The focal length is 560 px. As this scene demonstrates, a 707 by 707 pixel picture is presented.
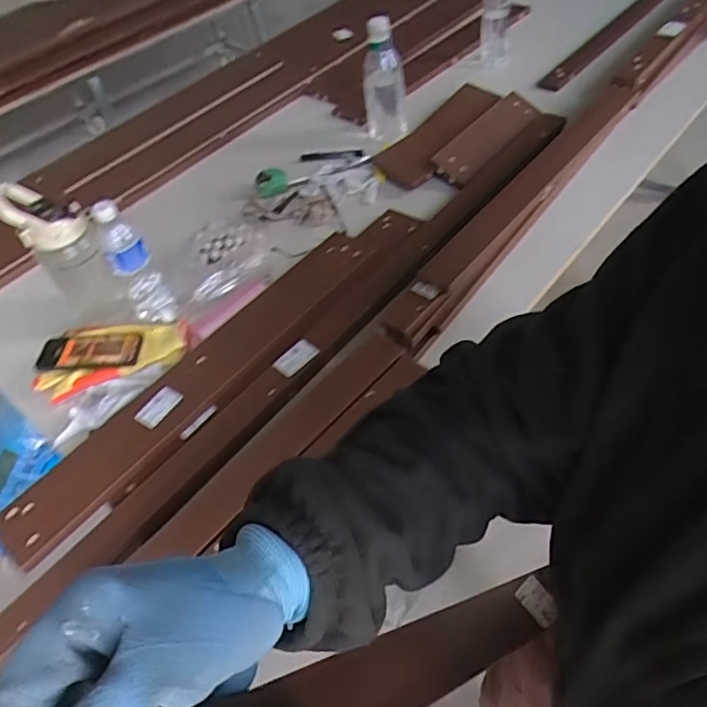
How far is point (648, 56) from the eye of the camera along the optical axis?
1320 mm

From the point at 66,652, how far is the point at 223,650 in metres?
0.06

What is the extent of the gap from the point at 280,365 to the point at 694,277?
68.3 centimetres

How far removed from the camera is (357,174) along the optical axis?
124.6 cm

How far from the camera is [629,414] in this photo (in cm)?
27.0

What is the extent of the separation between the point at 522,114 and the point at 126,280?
997 millimetres

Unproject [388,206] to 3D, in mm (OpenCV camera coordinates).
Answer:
(75, -313, 1199)

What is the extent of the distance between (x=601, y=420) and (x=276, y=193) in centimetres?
110.1

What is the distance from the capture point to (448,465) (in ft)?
1.11

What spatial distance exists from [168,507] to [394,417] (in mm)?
522

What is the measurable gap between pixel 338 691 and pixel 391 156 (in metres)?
1.16

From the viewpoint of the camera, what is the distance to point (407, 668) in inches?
14.09

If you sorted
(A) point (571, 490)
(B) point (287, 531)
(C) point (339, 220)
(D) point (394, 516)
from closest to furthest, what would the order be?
(B) point (287, 531), (D) point (394, 516), (A) point (571, 490), (C) point (339, 220)

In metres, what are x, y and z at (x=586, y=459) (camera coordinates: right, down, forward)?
(0.127, 0.057, 0.307)

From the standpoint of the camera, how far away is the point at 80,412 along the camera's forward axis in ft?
2.82

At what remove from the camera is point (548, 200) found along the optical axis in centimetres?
105.0

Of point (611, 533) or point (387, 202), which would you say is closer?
point (611, 533)

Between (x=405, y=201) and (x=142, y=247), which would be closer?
(x=142, y=247)

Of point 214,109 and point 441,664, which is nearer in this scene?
point 441,664

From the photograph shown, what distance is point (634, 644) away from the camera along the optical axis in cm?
26.4

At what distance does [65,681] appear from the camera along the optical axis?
21.8cm

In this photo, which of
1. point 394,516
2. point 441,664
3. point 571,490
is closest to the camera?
point 394,516

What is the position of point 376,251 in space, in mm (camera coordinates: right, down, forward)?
(42, -186, 1028)
